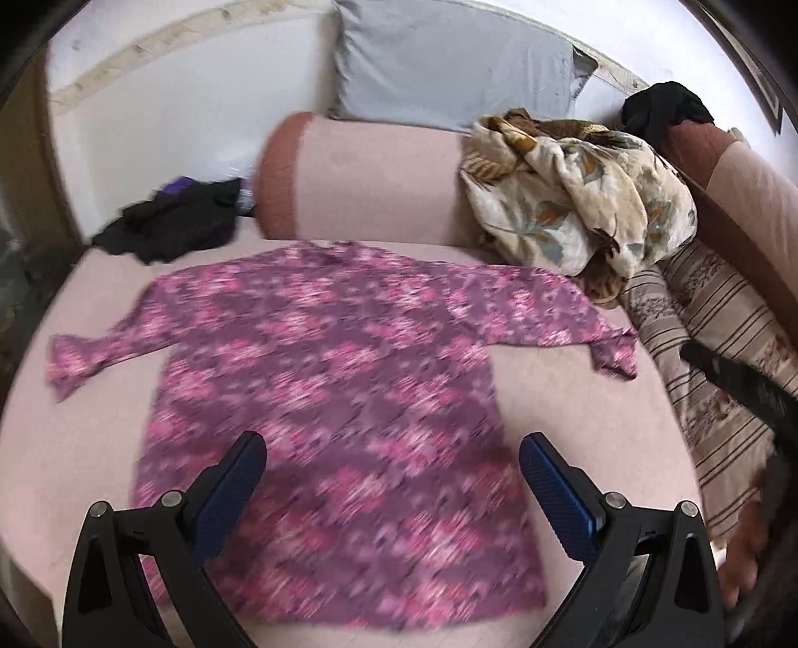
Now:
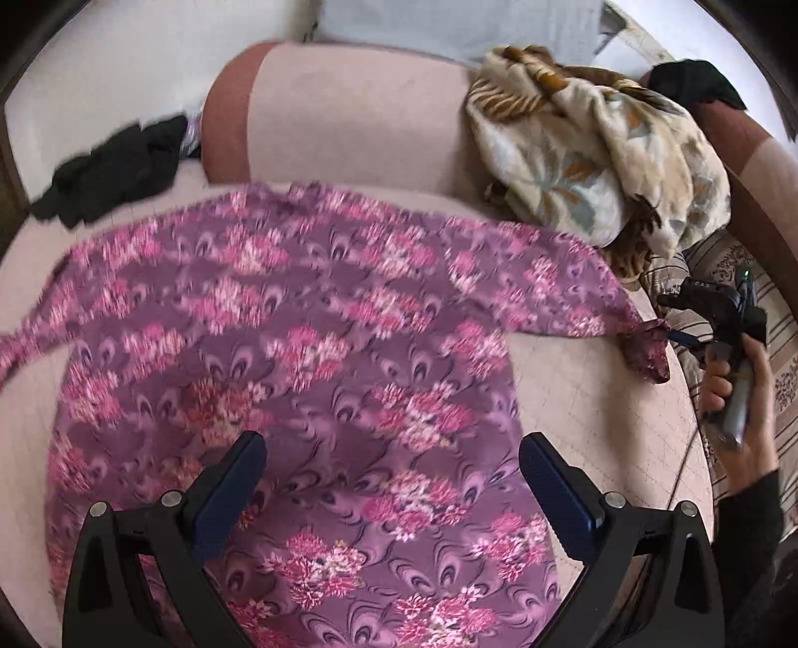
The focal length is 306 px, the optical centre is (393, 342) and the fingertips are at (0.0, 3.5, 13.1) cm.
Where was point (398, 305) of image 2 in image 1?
[412, 327]
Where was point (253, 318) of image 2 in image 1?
[313, 335]
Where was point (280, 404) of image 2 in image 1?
[334, 388]
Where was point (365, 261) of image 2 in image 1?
[388, 299]
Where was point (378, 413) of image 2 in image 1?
[398, 393]
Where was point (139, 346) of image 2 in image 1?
[229, 351]
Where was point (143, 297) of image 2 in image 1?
[231, 319]
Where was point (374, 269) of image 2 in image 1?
[395, 304]
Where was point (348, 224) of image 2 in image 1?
[377, 273]
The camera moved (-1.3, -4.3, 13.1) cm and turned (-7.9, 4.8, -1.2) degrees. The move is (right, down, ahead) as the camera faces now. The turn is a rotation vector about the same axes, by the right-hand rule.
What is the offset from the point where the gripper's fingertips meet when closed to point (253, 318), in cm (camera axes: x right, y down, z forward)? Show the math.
In image 1: (313, 335)
Lens distortion: too large to triangulate
Estimated depth ~ 24.3 cm
Right of the camera ~ -12.0 cm
Down from the camera ~ -2.0 cm
Offset = (right, down, depth) - fingertips = (-12.0, -2.0, 24.3) - (0.0, 3.5, 13.1) = (-12.0, -5.5, 11.2) cm
Between the fingers? no
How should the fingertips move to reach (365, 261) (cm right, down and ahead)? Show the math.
In image 1: (388, 299)
Lens distortion: small
Corrected for the turn = (388, 299) rotated by (7.9, -4.8, 1.2) degrees = (363, 254)
Disparity in y = 254 - 261 = -7 px, too small to triangulate
Estimated depth ~ 29.7 cm
Right of the camera ~ -2.8 cm
Down from the camera ~ -8.0 cm
Offset = (right, down, depth) - fingertips = (-2.8, -8.0, 29.7) - (0.0, 3.5, 13.1) = (-2.8, -11.5, 16.6) cm
Between the fingers? no
